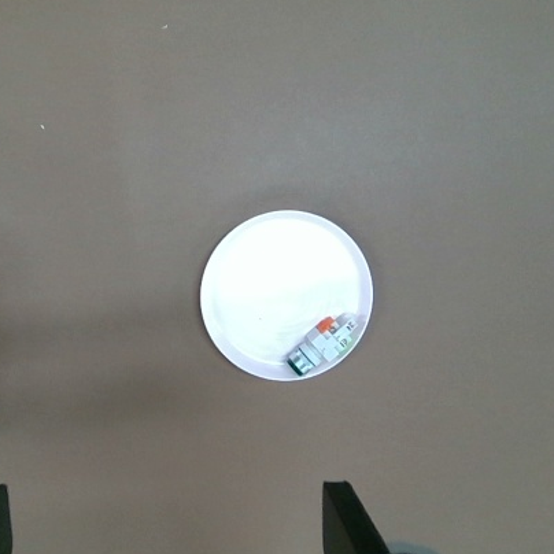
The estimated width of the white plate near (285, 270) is 7.2 inches.
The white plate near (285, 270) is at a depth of 22.8 inches.
